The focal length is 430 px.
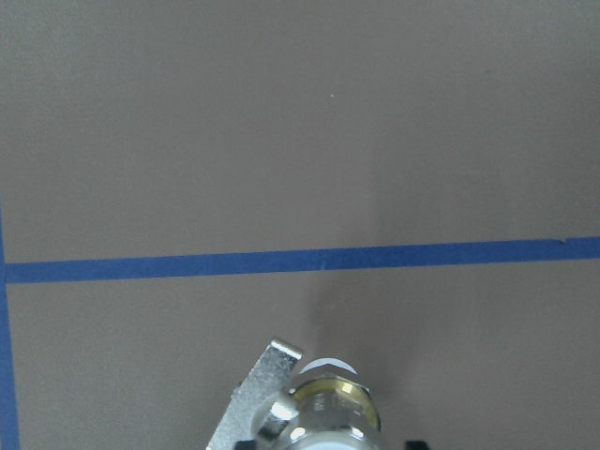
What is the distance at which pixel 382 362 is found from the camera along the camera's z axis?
21.1 centimetres

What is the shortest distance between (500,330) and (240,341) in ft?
0.41

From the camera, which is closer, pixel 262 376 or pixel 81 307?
pixel 262 376

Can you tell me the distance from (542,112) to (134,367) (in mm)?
231

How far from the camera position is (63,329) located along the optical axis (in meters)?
0.22

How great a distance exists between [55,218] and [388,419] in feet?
0.63

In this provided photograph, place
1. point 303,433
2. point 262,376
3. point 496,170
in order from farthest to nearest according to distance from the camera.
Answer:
point 496,170 > point 262,376 > point 303,433

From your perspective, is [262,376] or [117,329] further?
[117,329]

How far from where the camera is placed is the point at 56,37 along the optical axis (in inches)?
8.22

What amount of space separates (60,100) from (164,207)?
72 mm

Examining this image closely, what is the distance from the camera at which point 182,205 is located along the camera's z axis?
211mm

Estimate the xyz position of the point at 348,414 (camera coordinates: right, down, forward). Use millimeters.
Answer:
(17, 67, 156)

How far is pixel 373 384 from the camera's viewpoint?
0.697 feet

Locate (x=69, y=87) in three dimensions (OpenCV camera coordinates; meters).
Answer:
(-0.111, -0.067, 0.210)

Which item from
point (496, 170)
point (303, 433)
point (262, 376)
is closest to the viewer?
point (303, 433)

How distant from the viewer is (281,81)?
20.6cm

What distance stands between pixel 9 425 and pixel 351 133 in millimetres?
227

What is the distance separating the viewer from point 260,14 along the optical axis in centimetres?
20.4

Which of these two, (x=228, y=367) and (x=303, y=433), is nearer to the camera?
(x=303, y=433)

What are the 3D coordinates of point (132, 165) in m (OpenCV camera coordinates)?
(-0.081, -0.030, 0.211)

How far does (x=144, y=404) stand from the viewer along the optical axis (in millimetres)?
218

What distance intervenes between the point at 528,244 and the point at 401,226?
0.06 m

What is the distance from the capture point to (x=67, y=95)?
0.690ft
